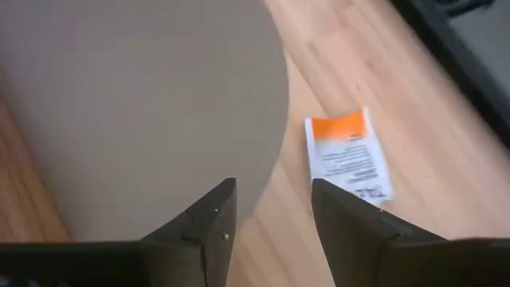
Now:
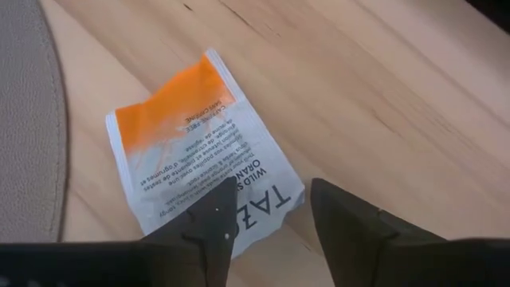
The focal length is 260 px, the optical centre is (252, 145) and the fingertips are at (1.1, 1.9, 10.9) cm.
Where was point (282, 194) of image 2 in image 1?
[382, 191]
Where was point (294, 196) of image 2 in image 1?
[387, 194]
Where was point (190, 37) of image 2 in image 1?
[353, 98]
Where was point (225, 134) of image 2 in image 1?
[361, 150]
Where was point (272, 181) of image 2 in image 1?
[379, 182]
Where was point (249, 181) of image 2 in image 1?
[367, 177]
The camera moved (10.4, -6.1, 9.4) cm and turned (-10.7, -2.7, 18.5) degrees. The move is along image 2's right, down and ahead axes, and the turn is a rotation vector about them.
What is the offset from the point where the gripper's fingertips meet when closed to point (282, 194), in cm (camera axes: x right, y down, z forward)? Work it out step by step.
Same point in image 1: (382, 191)
Lens distortion: small
With the camera's turn undone = (382, 191) rotated by (10.7, 2.7, -18.5) degrees = (398, 97)
Shift in x = 398 - 282 = 116 px
Pixels from centre = 398 - 252 = 146 px
Depth = (focal length * move right - pixels from centre * move ahead) / shift = (260 * 10.4 - 146 * 9.4) / 116 = (2704 - 1372.4) / 116 = 1331.6 / 116 = 11.5 cm
Right of the camera = (x - centre x) * depth / focal length = (282 - 252) * 11.5 / 260 = 1.3 cm
Down from the camera = (y - centre y) * depth / focal length = (194 - 145) * 11.5 / 260 = 2.2 cm
Offset = (right, down, depth) - fingertips = (1.3, 2.2, 11.5) - (1.1, 1.9, 10.9) = (0.2, 0.3, 0.6) cm
Would closing now pinch that exact spot? yes
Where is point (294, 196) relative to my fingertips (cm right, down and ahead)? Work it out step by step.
Same point in image 1: (387, 194)
Lens distortion: small
With the camera's turn undone = (387, 194) rotated by (10.7, 2.7, -18.5) degrees = (404, 98)
Shift in x = 404 - 294 = 110 px
Pixels from centre = 404 - 252 = 152 px
Depth = (focal length * move right - pixels from centre * move ahead) / shift = (260 * 10.4 - 152 * 9.4) / 110 = (2704 - 1428.8) / 110 = 1275.2 / 110 = 11.6 cm
Right of the camera = (x - centre x) * depth / focal length = (294 - 252) * 11.6 / 260 = 1.9 cm
Down from the camera = (y - centre y) * depth / focal length = (196 - 145) * 11.6 / 260 = 2.3 cm
Offset = (right, down, depth) - fingertips = (1.9, 2.3, 11.6) - (1.1, 1.9, 10.9) = (0.8, 0.4, 0.7) cm
Would closing now pinch that exact spot? yes
